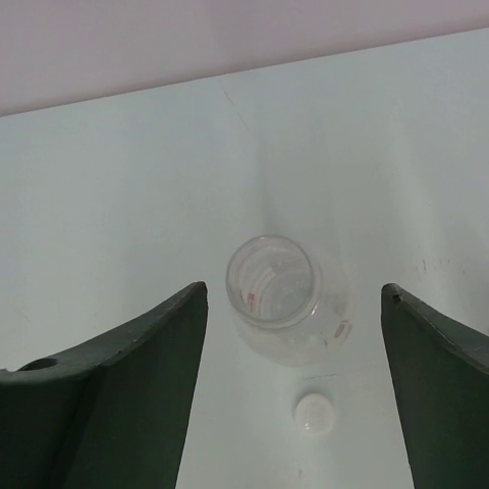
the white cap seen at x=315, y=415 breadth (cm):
3.1
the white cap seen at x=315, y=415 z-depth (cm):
31.6
